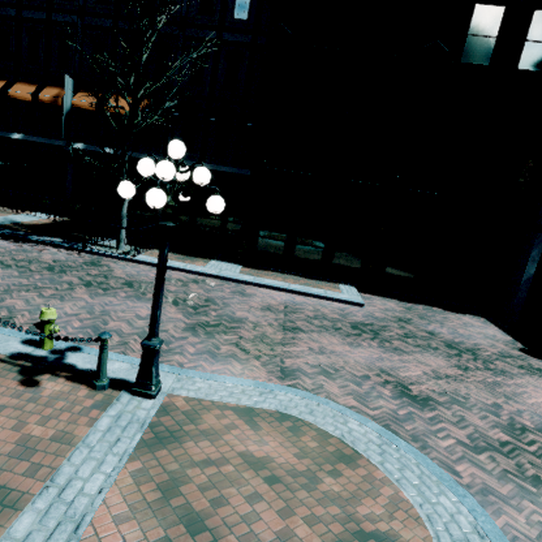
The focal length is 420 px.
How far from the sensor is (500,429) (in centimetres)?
783

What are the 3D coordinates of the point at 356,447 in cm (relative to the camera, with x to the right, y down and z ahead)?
(117, 254, 618)

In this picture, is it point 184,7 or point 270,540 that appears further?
point 184,7

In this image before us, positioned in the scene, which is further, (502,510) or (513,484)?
(513,484)

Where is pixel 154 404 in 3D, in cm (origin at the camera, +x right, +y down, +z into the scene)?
(-173, 195, 586)

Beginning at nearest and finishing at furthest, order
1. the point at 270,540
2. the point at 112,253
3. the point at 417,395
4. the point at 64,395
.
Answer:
the point at 270,540
the point at 64,395
the point at 417,395
the point at 112,253

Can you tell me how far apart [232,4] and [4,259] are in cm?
1489

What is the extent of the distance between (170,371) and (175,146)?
12.2 feet

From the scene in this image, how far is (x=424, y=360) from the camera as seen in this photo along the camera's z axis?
10472 mm

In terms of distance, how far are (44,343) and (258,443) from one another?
398 centimetres

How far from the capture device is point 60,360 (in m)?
6.47

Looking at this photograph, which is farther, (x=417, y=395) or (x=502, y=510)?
(x=417, y=395)

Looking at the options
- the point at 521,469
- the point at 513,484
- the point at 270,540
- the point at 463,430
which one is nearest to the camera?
the point at 270,540

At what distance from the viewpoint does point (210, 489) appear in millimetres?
4552

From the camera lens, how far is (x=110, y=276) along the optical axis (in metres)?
12.1

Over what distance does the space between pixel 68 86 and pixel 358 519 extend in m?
21.0

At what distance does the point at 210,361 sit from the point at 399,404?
3.53 m

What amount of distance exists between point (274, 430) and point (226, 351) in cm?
272

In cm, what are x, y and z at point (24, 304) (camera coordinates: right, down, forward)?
(-561, 75, 874)

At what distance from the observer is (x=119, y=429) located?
5.14 m

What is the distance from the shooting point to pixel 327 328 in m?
11.3

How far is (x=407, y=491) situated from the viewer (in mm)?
5478

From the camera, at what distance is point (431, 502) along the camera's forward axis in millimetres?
5400
